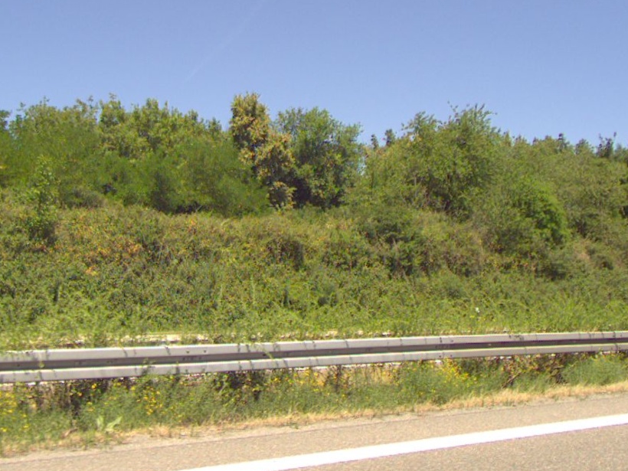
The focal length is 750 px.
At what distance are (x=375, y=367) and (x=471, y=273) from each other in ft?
126

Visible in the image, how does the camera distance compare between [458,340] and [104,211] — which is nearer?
[458,340]

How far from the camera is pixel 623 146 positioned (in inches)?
2822

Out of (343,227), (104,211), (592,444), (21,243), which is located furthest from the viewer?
(343,227)

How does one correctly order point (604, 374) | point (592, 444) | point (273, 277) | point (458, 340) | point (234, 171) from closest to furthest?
point (592, 444) < point (458, 340) < point (604, 374) < point (273, 277) < point (234, 171)

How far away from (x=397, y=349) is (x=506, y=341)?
7.25 feet

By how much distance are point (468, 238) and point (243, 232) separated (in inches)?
625

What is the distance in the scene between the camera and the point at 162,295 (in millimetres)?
32261

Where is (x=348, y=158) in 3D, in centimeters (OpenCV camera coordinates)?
(203, -472, 4939)

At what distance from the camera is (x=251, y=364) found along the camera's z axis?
29.0 ft

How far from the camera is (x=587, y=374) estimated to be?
12.2m

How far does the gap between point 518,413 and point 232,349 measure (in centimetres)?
314

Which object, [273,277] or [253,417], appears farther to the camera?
[273,277]

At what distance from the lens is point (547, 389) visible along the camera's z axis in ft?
35.7

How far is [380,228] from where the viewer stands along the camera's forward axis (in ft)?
144

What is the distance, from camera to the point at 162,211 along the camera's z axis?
115 feet

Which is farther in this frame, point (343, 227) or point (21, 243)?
point (343, 227)

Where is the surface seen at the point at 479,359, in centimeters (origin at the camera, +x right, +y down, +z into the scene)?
(235, 175, 1154)

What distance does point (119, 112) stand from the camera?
5043 cm

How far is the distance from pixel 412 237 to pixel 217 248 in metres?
12.5

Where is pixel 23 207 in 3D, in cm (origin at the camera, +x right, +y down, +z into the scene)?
(-1263, -119, 3138)

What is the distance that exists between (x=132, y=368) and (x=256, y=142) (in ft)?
139

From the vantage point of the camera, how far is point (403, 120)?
57271mm
